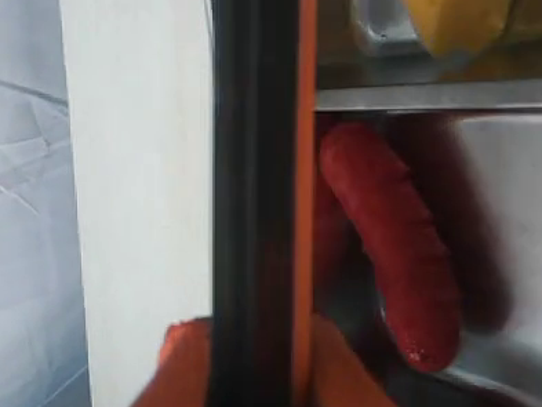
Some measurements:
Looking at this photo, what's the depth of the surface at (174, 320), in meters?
Looks like 0.47 meters.

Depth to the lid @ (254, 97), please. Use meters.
0.08 meters.

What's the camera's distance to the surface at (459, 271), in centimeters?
It's about 26 centimeters away.

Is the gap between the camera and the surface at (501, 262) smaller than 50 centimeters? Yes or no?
Yes.

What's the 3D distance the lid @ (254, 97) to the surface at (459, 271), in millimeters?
That's roughly 197 millimeters.

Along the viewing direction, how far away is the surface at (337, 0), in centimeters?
Somewhere near 26 centimeters.

